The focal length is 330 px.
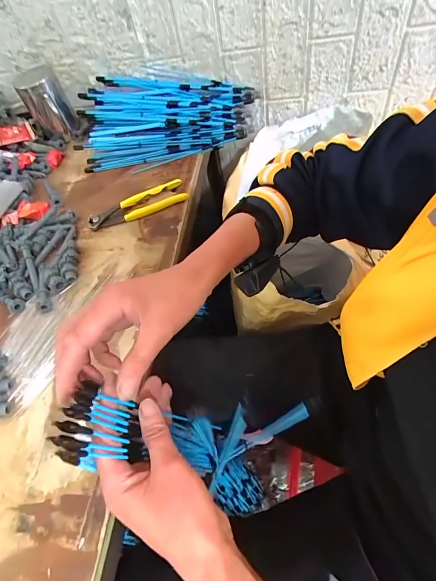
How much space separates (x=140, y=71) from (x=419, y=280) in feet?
2.192

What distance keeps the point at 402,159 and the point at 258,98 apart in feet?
1.564

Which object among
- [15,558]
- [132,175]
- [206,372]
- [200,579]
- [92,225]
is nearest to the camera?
[200,579]

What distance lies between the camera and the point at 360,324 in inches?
11.55

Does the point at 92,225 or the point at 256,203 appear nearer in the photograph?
the point at 256,203

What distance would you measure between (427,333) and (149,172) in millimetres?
526

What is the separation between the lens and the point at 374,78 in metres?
0.616

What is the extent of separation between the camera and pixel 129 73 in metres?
0.664

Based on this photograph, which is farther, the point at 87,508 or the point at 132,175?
the point at 132,175

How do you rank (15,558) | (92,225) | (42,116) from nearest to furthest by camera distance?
1. (15,558)
2. (92,225)
3. (42,116)

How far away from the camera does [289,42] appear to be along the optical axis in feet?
1.936

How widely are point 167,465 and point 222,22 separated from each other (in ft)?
2.289

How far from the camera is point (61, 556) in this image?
0.307 metres

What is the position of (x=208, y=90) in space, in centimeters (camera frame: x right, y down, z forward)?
(-1.8, -38.5, 63.6)

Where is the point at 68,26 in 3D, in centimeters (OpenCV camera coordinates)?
(-27.7, -49.1, 61.2)

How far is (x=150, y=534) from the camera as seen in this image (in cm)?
22.6

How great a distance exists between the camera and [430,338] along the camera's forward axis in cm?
24.1

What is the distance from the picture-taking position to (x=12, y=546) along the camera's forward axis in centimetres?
32.0

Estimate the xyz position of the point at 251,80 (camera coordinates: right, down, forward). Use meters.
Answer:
(0.066, -0.409, 0.642)

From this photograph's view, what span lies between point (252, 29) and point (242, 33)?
0.065 feet

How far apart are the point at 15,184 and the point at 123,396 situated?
54.0 cm

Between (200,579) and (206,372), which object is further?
(206,372)

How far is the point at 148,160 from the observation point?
618mm
